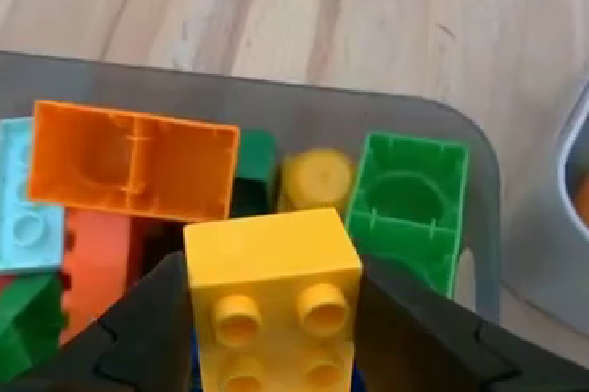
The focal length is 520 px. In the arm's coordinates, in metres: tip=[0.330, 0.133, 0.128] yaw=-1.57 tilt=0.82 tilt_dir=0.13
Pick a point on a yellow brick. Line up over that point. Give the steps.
Yellow brick: at (272, 326)
Spot straight below the gripper: (268, 275)
Offset right in the image ≈ 0.001 m
Offset up in the image ≈ -0.012 m
Image right, in the arm's axes = (cos(yaw), sin(yaw)) = (cos(-1.57), sin(-1.57)) = (0.001, -1.000)
Image up, in the arm's axes = (-sin(yaw), cos(yaw)) = (1.000, 0.001)
Move = offset right × image right + offset up × image up = 0.001 × (0.001, -1.000) + (-0.012) × (1.000, 0.001) = (-0.012, -0.001) m
New position = tip + move = (0.330, 0.133) + (-0.012, -0.001) = (0.318, 0.132) m
Length of the move = √((-0.012)² + (-0.001)²) = 0.012 m
Lined up before the move (within 0.02 m)? 0.012 < 0.02, so yes
